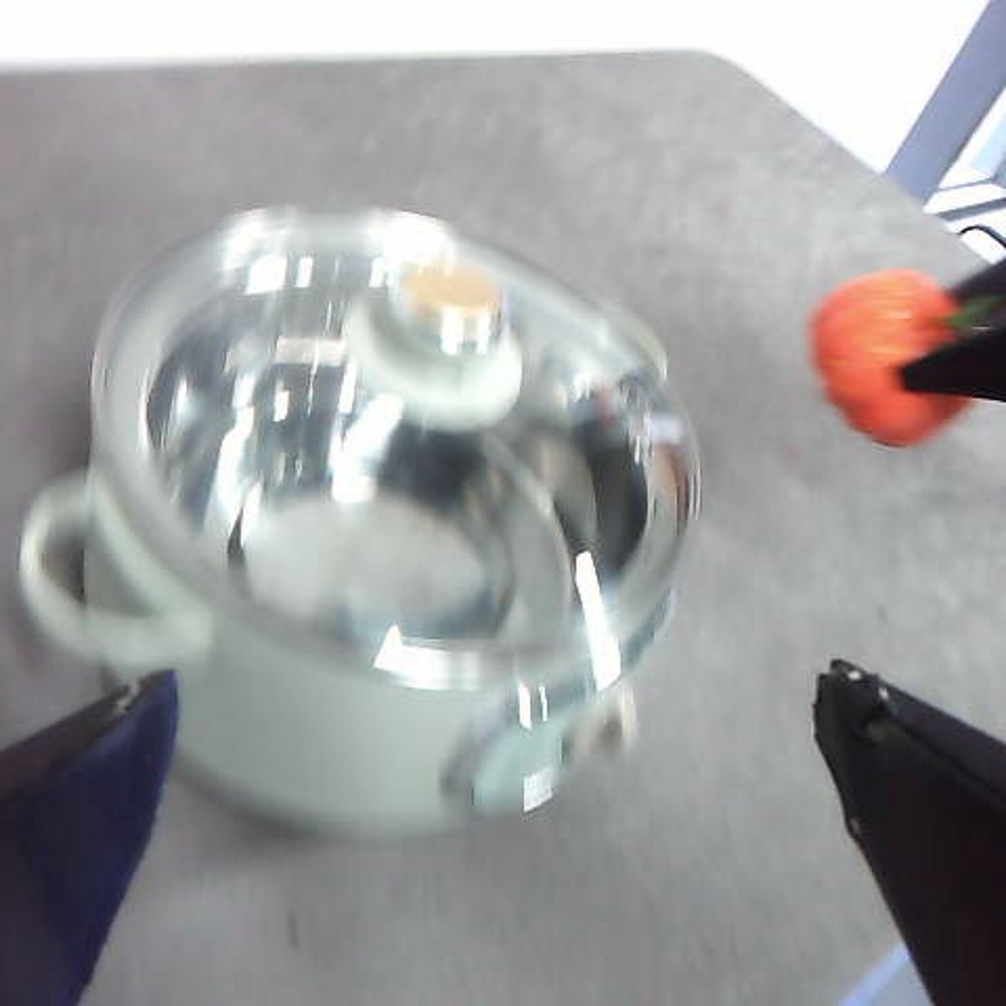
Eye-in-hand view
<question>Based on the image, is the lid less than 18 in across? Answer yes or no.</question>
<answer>Yes</answer>
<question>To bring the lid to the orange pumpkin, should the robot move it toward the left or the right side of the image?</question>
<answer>right</answer>
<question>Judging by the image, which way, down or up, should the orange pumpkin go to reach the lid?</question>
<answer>down</answer>
